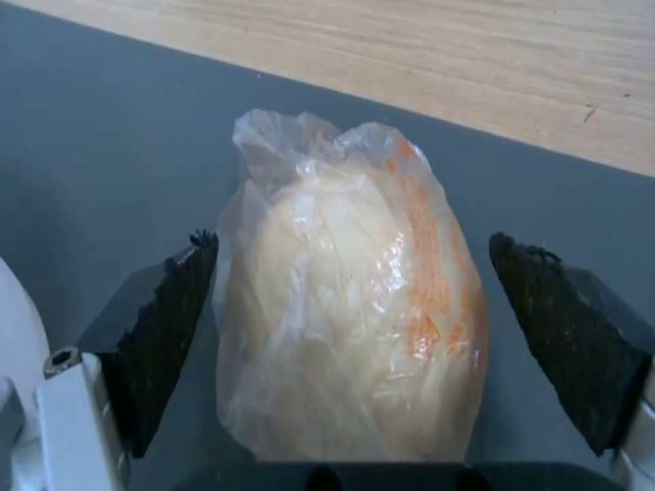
- Please compare the surface at (528, 116) and the surface at (615, 251) and say which is nearer to the camera.
- the surface at (615, 251)
- Please compare the surface at (619, 225) and the surface at (535, 413) and say which is nearer to the camera.
- the surface at (535, 413)
- Please compare the surface at (621, 402) and the surface at (149, 214) and say which is nearer to the camera.
- the surface at (621, 402)
